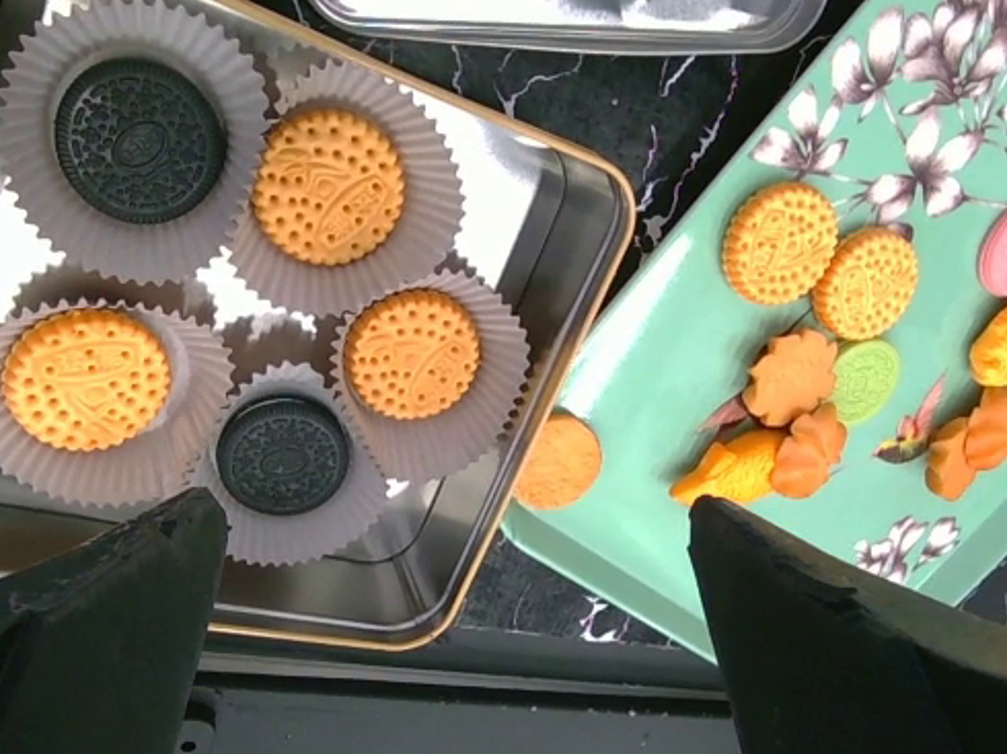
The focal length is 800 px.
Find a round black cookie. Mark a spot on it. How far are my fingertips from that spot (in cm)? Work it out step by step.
Where the fingertips would meet: pixel (461, 502), depth ≈ 14.9 cm
Round black cookie: pixel (136, 134), depth ≈ 22.4 cm
Ahead = object depth - fingertip depth = 22.4 - 14.9 = 7.5 cm
Right of the fingertips ≈ -9.3 cm
Down from the fingertips ≈ -9.4 cm
Straight-line distance = √(ahead² + right² + down²) = √(7.5² + (-9.3)² + (-9.4)²) = 15.2 cm
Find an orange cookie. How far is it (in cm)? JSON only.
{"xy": [87, 379], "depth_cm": 24.5}
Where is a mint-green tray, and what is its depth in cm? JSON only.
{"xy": [927, 122], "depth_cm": 32.1}
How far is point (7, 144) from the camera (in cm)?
21.2
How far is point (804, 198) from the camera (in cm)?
30.6
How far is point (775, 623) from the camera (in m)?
0.108
